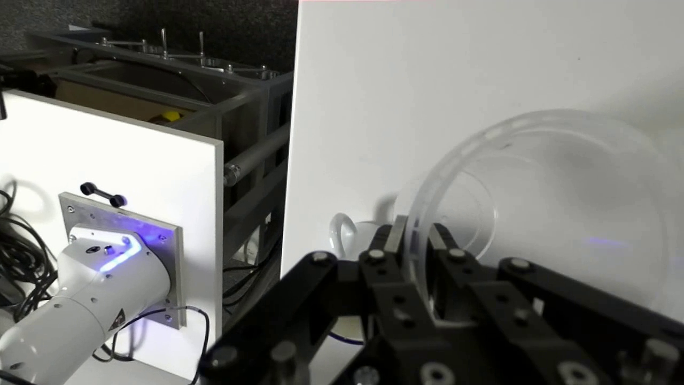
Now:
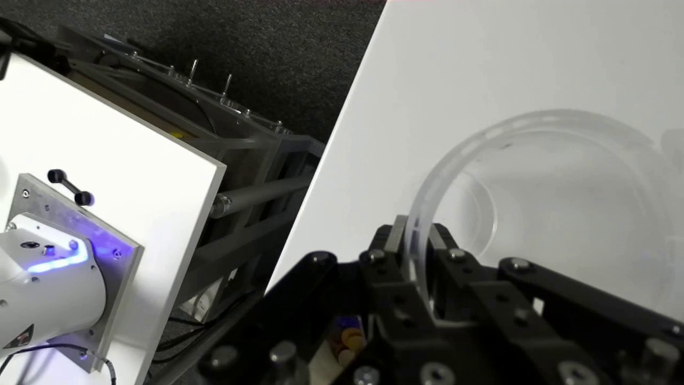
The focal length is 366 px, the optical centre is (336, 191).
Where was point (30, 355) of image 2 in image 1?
[129, 327]
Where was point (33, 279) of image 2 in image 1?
[107, 276]
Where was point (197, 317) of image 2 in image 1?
[251, 262]
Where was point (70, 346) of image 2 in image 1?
[156, 311]
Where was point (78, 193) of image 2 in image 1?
[111, 198]
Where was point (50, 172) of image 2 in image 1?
[82, 186]
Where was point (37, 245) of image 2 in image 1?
[98, 248]
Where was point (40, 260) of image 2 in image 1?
[106, 260]
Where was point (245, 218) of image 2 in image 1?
[261, 171]
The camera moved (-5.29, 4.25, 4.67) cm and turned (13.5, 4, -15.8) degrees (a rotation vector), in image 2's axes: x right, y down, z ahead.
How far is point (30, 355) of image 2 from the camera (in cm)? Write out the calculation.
In image 1: (129, 327)
Lens distortion: small
Without the rotation = (129, 327) rotated by (-13.5, -4, 15.8) degrees = (21, 366)
Disparity in y = 366 - 355 = 11 px
Pixels from centre = 366 - 191 = 175 px
Depth = (focal length · move down - pixels from centre · move ahead) / disparity = (366 · 4.25 - 175 · 4.67) / 11 = (1555.5 - 817.25) / 11 = 738.25 / 11 = 67.1 cm
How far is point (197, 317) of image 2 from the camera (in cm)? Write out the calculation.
In image 1: (251, 262)
Lens distortion: small
Without the rotation = (251, 262) rotated by (-13.5, -4, 15.8) degrees = (186, 326)
Disparity in x = 186 - 197 = -11 px
Pixels from centre = 186 - 336 = -150 px
Depth = (focal length · move right - pixels from centre · move ahead) / disparity = (366 · (-5.29) - (-150) · 4.67) / (-11) = (-1936.14 - (-700.5)) / (-11) = -1235.64 / (-11) = 112.3 cm
